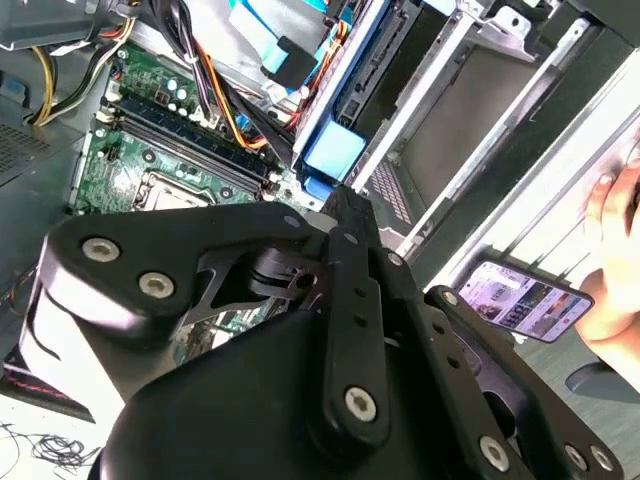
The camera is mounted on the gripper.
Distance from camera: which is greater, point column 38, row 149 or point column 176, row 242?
Point column 38, row 149.
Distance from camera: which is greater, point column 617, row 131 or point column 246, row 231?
Point column 617, row 131.
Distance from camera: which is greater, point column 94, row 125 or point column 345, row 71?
Point column 94, row 125.
